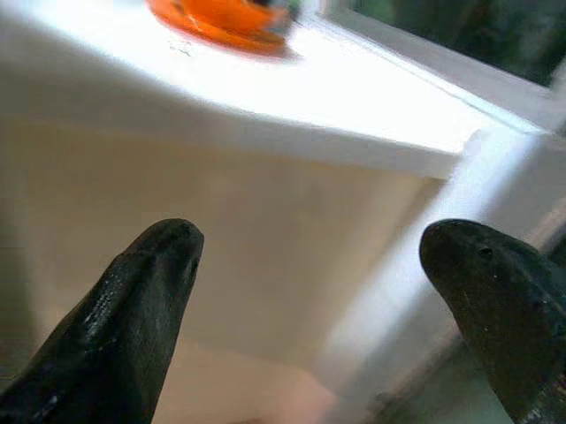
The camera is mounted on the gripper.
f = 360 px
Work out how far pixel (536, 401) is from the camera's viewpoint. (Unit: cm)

Somewhere near 6.4 cm.

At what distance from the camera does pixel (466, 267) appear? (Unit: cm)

8.2 cm, roughly.

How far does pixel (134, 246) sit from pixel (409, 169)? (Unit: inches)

About 14.2 in.

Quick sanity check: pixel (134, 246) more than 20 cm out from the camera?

No

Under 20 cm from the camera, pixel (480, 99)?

No

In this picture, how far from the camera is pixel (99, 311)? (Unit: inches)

2.4 in, roughly.

